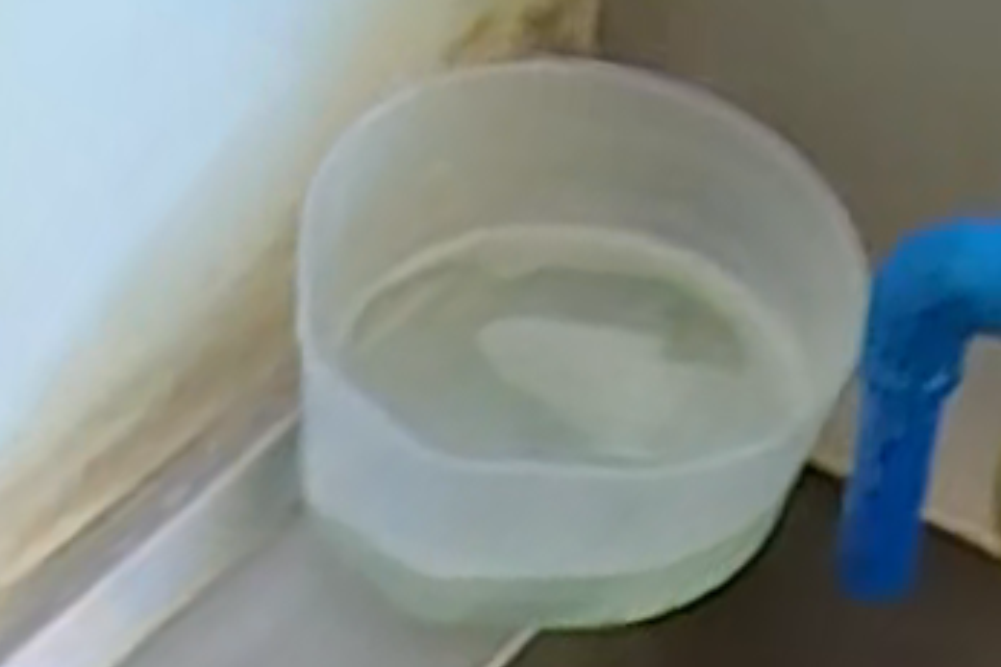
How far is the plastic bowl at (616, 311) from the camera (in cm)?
52.8
